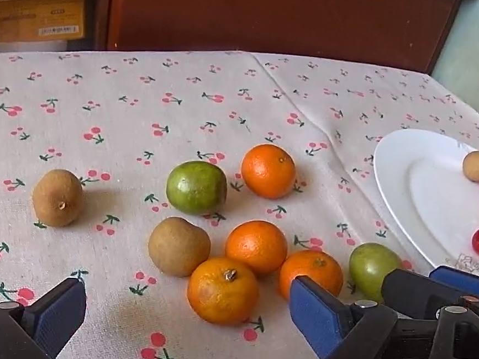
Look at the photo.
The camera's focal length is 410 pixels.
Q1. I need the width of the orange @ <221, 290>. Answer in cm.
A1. 3.1 centimetres.

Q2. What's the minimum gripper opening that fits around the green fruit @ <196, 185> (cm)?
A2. 3.2 centimetres.

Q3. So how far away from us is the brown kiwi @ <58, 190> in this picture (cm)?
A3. 19.2 centimetres.

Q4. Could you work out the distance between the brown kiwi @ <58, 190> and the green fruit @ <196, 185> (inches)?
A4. 2.8 inches.

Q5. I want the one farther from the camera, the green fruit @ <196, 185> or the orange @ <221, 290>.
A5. The green fruit.

